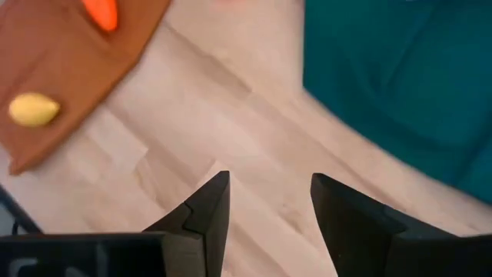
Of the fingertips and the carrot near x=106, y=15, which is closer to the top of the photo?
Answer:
the carrot near x=106, y=15
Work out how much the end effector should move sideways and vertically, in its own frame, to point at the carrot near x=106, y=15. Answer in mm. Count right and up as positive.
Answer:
[-187, 94]
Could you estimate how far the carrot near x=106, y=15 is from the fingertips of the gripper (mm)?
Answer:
331
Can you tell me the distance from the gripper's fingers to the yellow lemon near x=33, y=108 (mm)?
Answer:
354
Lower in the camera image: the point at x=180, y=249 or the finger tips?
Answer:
the point at x=180, y=249
